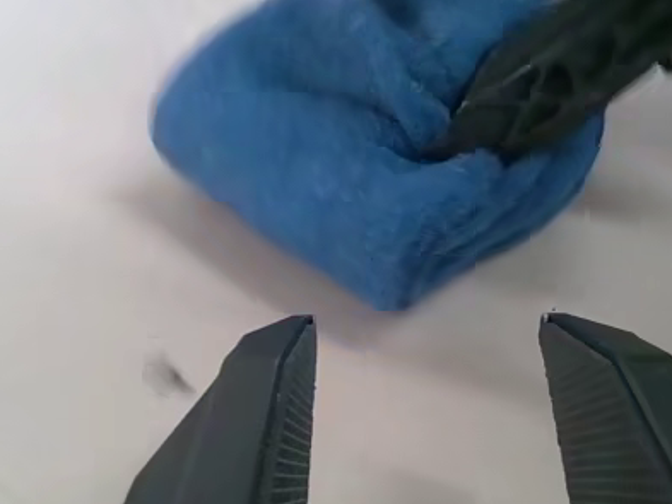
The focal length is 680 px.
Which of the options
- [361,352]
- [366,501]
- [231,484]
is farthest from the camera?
[361,352]

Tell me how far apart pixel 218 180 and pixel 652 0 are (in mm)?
104

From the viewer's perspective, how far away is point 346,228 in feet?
0.461

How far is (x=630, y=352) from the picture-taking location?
0.249 ft

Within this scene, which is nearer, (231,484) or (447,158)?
(231,484)

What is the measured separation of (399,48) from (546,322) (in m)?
0.069

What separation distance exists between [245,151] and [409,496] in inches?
3.28

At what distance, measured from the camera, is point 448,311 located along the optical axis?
0.486 ft

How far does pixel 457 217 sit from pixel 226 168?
0.054 metres

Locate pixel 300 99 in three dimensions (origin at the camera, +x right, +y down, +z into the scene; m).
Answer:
(-0.008, -0.034, 0.154)

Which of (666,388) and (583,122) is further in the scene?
(583,122)

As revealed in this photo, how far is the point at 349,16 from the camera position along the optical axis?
0.484ft

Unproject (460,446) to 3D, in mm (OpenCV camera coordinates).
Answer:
(23, 35, 119)

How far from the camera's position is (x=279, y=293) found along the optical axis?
15.3 cm

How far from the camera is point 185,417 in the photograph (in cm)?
7.3

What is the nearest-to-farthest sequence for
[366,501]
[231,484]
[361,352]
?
1. [231,484]
2. [366,501]
3. [361,352]

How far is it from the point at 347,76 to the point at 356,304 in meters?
0.050

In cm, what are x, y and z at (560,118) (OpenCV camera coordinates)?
(4.8, -2.8, 14.3)

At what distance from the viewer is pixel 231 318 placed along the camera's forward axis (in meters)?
0.146

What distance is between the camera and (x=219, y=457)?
0.066 m

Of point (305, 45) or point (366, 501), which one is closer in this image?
point (366, 501)

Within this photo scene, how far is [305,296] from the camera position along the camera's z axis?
0.152 metres

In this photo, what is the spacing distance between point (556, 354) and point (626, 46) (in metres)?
0.079
